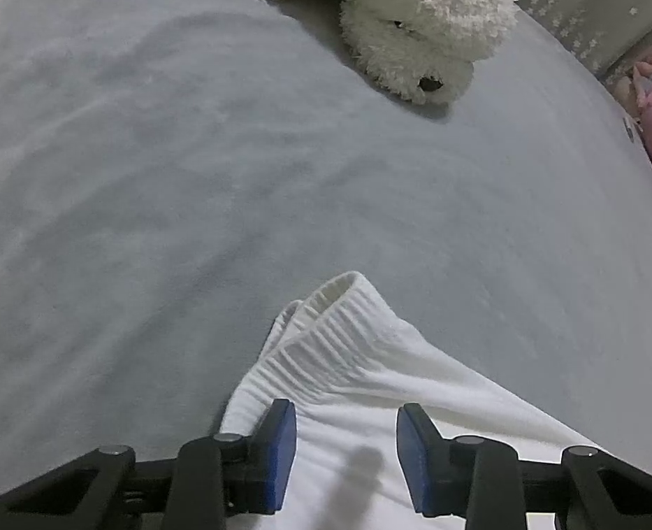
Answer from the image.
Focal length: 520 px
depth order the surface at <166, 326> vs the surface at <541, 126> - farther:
The surface at <541, 126>
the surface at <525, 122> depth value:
21 in
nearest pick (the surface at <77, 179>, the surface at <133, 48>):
The surface at <77, 179>
